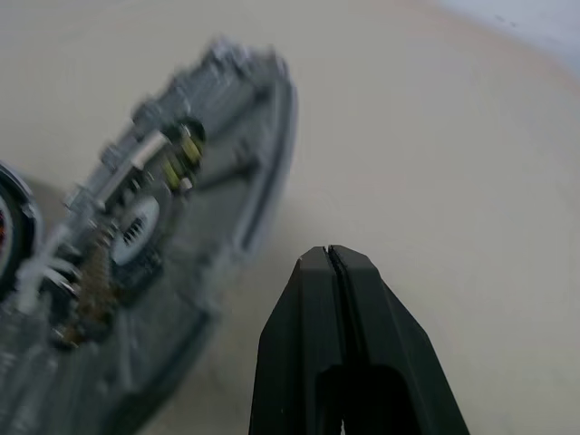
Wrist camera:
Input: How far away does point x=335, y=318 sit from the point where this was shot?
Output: 0.07 m
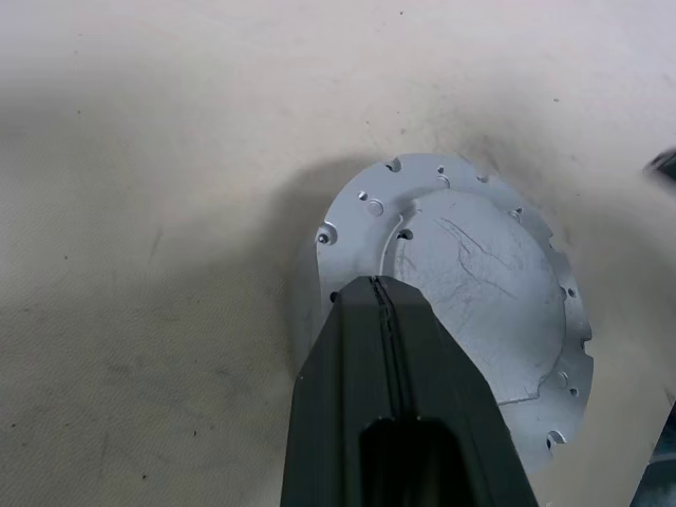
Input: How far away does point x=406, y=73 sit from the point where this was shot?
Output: 0.19 m
